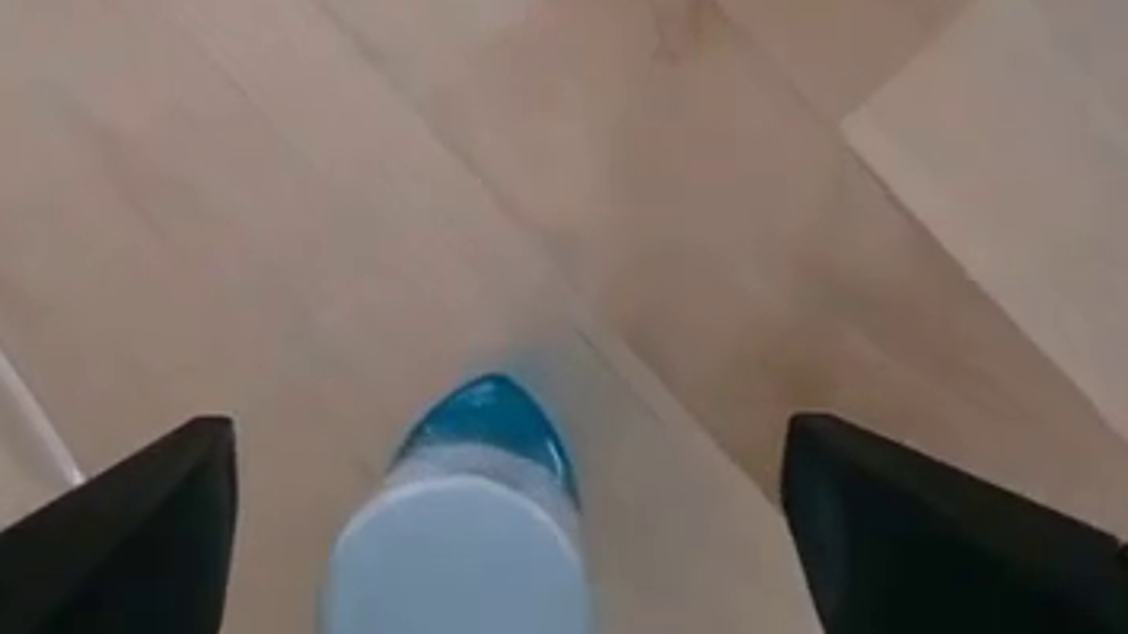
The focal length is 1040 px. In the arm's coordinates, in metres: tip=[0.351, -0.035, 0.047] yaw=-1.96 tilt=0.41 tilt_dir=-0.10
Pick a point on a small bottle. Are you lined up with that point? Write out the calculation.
Small bottle: pixel (454, 616)
Spot straight below the gripper: (525, 461)
Offset right in the picture ~ -0.004 m
Offset up in the picture ~ -0.008 m
Picture right, in the arm's axes = (cos(yaw), sin(yaw)) = (cos(-1.96), sin(-1.96)) = (-0.379, -0.925)
Picture up, in the arm's axes = (-sin(yaw), cos(yaw)) = (0.925, -0.379)
Move = offset right * picture right + offset up * picture up = -0.004 * (-0.379, -0.925) + (-0.008) * (0.925, -0.379) = (-0.006, 0.007) m
New position = tip + move = (0.351, -0.035) + (-0.006, 0.007) = (0.345, -0.028) m
Distance to move = sqrt((-0.006)**2 + 0.007**2) = 0.009 m
Lined up (within 0.02 m)? 0.009 < 0.02, so yes
